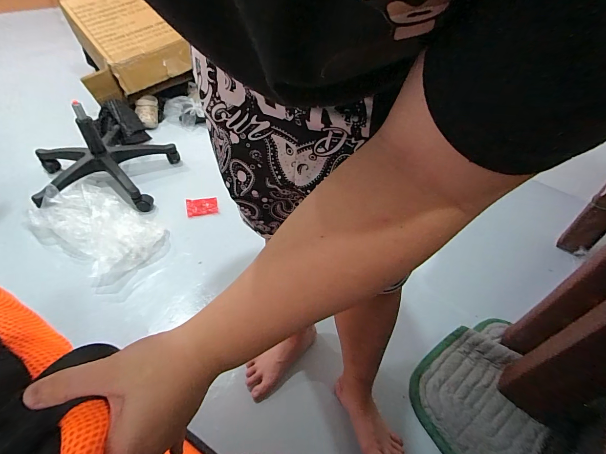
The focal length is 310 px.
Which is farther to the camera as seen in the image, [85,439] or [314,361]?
[314,361]

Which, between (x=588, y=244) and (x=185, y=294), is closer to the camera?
(x=185, y=294)

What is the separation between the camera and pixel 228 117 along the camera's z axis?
1.209 ft

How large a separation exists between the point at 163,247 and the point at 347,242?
0.915m

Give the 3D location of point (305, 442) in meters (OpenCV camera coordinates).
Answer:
(0.006, 0.454, 0.648)

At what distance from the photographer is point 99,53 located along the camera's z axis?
1.374 m

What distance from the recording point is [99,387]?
19.9 centimetres

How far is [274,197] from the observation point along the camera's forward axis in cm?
44.6

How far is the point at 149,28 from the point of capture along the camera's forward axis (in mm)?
1453

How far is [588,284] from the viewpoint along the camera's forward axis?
616 mm

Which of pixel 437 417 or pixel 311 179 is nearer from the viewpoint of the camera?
pixel 311 179

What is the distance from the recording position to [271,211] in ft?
1.543

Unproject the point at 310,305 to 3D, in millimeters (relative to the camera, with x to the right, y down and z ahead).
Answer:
(5, 51, 201)

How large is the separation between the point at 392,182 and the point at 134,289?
911mm

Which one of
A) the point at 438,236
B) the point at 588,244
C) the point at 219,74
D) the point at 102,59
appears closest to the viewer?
the point at 438,236

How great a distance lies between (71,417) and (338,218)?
0.714ft

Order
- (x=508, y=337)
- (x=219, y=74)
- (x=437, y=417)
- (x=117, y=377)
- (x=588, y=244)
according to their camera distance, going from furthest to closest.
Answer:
(x=588, y=244)
(x=508, y=337)
(x=437, y=417)
(x=219, y=74)
(x=117, y=377)

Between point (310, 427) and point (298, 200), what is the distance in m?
0.516

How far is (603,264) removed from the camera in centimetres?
58.7

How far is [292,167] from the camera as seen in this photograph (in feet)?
1.208

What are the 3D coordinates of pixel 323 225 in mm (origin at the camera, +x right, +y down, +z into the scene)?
(13, -1, 189)

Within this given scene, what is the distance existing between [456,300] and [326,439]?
535 mm

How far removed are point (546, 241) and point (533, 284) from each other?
0.169 m
